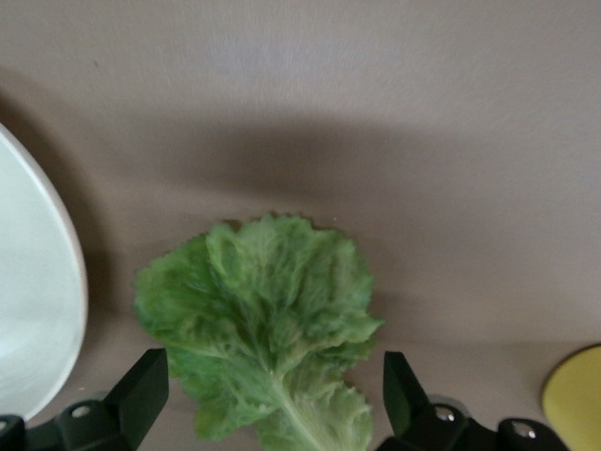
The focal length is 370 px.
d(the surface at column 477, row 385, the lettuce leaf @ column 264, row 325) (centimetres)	12.8
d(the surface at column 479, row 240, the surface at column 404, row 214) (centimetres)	4.0
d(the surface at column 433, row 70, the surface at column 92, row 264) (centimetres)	18.6
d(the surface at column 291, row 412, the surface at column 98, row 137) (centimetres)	16.2
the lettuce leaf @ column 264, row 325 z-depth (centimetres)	17.8
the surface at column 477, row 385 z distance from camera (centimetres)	20.5
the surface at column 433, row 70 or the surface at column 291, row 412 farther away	surface at column 291, row 412
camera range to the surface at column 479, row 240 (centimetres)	17.9
